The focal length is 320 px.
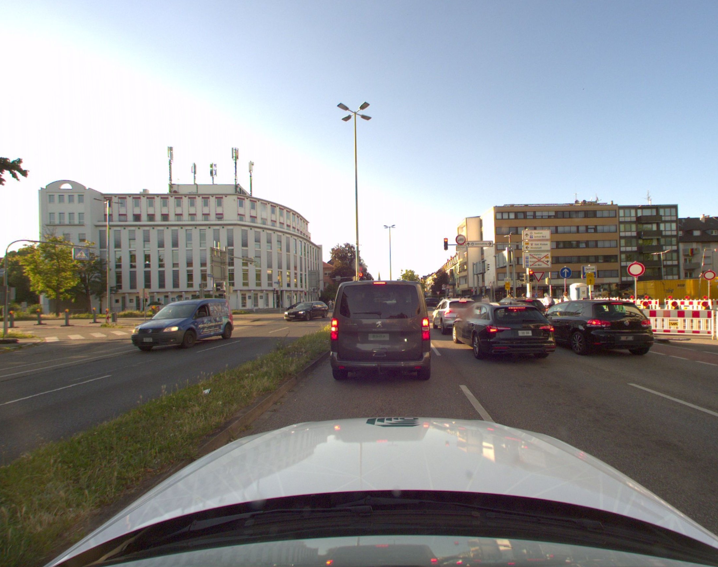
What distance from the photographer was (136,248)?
60.5 meters

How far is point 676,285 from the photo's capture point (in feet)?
104

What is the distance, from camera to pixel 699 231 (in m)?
56.5

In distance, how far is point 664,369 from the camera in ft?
19.6

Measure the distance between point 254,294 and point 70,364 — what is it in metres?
54.8

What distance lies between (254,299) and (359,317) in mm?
60885

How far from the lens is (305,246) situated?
75.7 meters

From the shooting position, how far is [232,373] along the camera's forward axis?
612 centimetres

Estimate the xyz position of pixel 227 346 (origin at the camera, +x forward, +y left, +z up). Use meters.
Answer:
(11.92, 4.70, -2.26)

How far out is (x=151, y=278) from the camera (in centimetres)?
6002

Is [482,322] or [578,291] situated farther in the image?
[578,291]

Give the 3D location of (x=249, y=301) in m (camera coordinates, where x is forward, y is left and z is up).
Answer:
(62.26, 20.38, -3.49)

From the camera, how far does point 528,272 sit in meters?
56.7

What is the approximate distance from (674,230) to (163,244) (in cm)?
9418

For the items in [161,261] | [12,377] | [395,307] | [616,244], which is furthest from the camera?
[161,261]

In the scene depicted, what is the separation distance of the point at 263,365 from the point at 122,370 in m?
3.96

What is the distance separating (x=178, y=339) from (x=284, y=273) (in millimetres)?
55869

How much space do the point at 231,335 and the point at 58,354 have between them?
599 centimetres

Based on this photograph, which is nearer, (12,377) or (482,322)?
(482,322)

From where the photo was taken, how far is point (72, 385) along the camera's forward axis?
6.85 m

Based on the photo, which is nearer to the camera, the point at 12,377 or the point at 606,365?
the point at 606,365

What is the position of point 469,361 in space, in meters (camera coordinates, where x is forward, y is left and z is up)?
(7.56, -2.73, -1.90)

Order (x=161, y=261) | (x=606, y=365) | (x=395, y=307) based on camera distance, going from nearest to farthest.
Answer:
1. (x=395, y=307)
2. (x=606, y=365)
3. (x=161, y=261)
